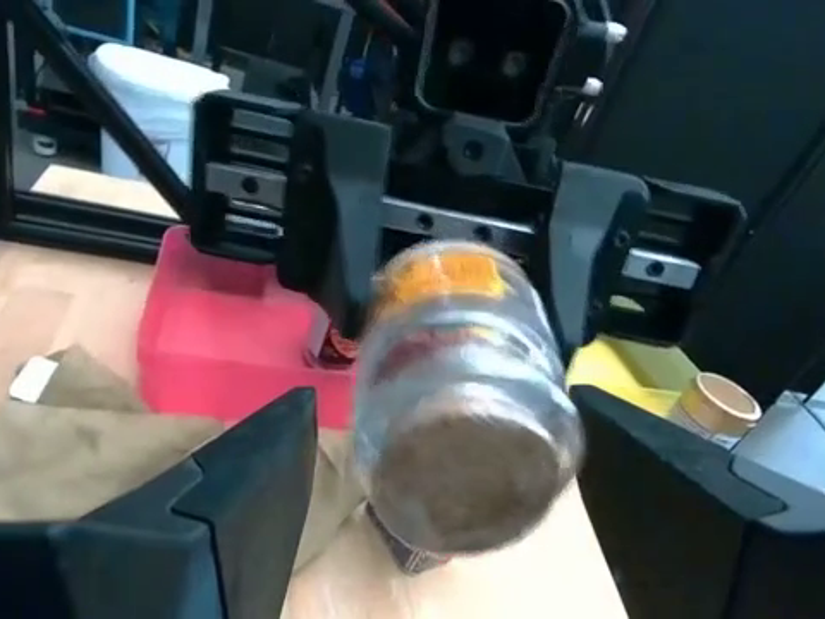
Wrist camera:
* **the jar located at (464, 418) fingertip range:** 2.7 cm
